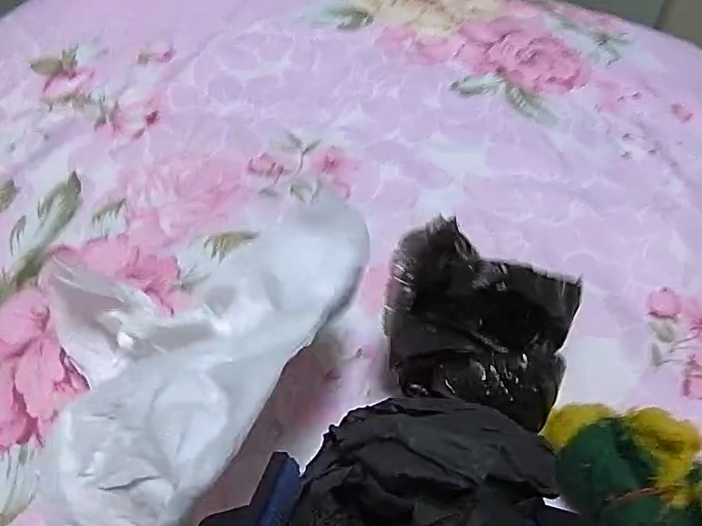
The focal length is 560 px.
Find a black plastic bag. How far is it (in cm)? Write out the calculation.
Pixel: (475, 329)
Endpoints: (389, 295), (562, 344)
Size in pixels = sqrt((562 - 389)^2 + (344 - 295)^2) = 180 px
Actual size: about 4.6 cm
Depth = focal length * actual size / size in pixels = 560 * 4.6 / 180 = 14.3 cm
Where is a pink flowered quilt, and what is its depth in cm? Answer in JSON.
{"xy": [143, 116], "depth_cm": 21.4}
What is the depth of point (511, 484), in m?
0.09
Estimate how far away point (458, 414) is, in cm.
10.2
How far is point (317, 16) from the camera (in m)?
0.28
